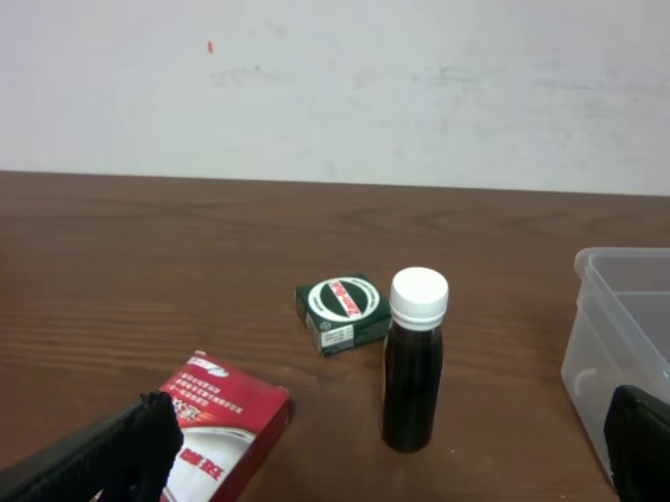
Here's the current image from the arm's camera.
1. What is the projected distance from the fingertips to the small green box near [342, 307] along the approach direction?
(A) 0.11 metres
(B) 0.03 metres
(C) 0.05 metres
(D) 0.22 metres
D
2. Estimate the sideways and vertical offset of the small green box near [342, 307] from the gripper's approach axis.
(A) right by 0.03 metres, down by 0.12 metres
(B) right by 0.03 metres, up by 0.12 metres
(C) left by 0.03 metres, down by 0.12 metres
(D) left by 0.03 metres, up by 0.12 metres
C
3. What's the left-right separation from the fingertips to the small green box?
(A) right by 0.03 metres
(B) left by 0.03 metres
B
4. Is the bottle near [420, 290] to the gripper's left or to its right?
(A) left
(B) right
B
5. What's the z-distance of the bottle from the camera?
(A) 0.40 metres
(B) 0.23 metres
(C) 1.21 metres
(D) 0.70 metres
B
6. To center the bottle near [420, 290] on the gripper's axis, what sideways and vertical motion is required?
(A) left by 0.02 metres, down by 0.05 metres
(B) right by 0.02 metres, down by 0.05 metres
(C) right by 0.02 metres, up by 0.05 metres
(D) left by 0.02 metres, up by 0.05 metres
B
